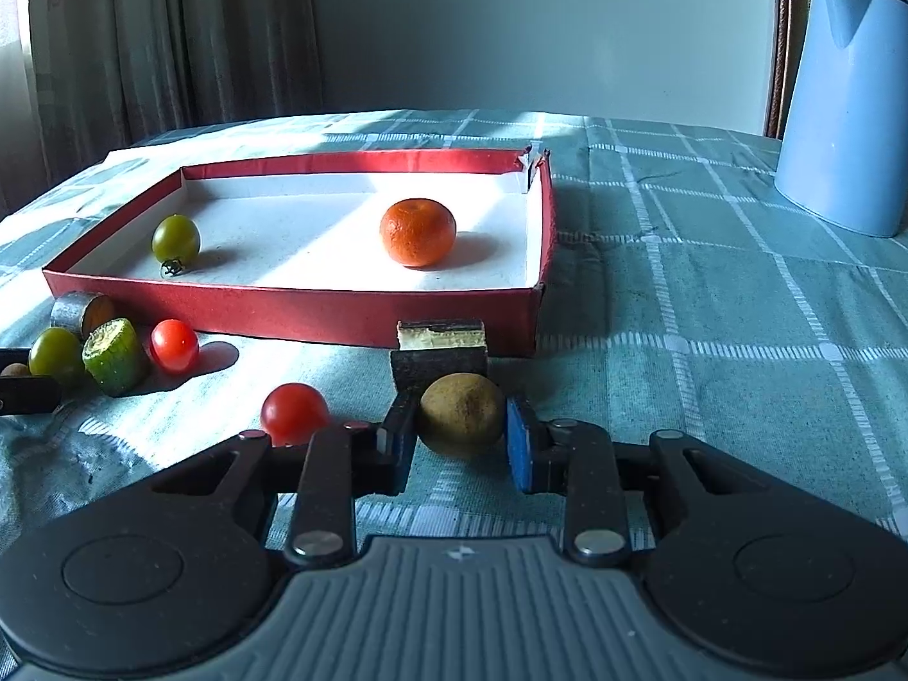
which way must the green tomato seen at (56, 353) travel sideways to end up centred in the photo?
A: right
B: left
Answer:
A: right
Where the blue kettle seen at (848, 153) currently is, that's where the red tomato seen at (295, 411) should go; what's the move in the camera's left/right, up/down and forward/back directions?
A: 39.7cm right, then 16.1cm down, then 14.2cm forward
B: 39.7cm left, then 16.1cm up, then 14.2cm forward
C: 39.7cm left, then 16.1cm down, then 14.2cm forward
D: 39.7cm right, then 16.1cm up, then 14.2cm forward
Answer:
D: 39.7cm right, then 16.1cm up, then 14.2cm forward
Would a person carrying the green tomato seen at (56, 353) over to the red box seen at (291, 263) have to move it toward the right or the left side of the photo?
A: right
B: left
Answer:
A: right
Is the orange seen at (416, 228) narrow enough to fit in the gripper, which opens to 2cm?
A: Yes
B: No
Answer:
B: No
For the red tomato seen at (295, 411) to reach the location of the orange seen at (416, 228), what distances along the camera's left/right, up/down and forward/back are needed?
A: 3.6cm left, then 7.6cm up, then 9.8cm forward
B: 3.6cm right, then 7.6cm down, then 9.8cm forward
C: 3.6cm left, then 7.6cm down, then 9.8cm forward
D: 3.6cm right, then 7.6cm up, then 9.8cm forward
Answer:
D: 3.6cm right, then 7.6cm up, then 9.8cm forward
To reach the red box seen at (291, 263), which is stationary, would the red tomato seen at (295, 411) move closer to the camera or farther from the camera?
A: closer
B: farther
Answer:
B: farther
